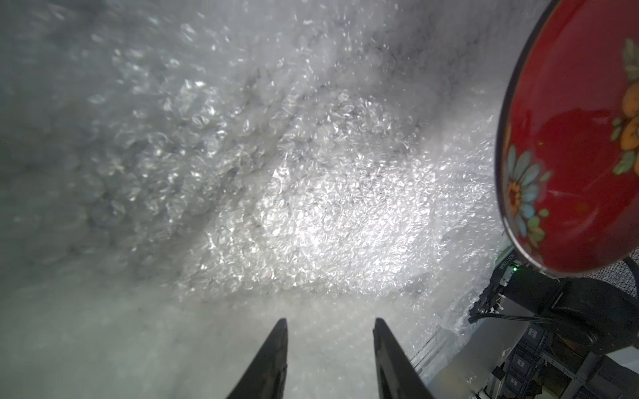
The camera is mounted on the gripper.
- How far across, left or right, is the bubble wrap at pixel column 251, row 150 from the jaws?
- Left 3.9 centimetres.
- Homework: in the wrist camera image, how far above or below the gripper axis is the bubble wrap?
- Up 5.8 centimetres.
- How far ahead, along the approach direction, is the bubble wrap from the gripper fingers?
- 5.5 centimetres.
